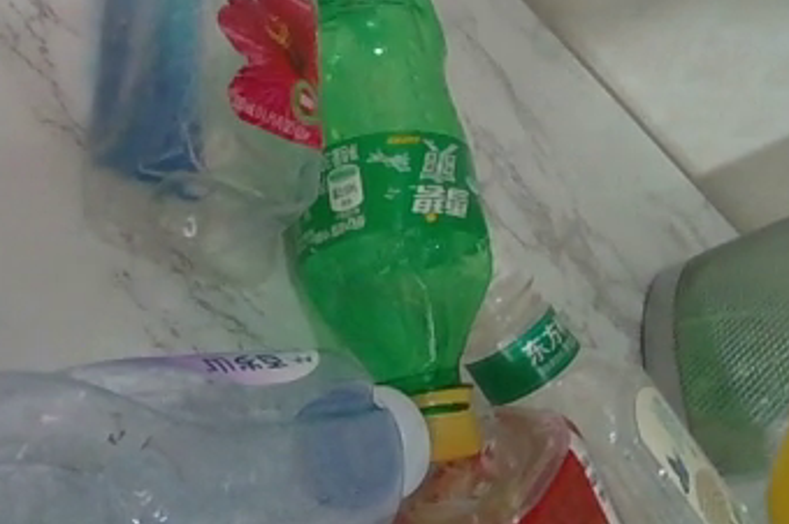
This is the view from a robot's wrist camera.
Query: If the blue-capped bottle at <203, 140> and the dimpled green bottle at <388, 251> swapped places, which one would move leftward in the picture, the dimpled green bottle at <388, 251> or the blue-capped bottle at <203, 140>?
A: the blue-capped bottle
B: the dimpled green bottle
Result: B: the dimpled green bottle
Query: For the blue-capped bottle at <203, 140> to be deleted by the crop, which half of the frame should be trimmed off, right or left?
A: left
B: right
Result: A: left
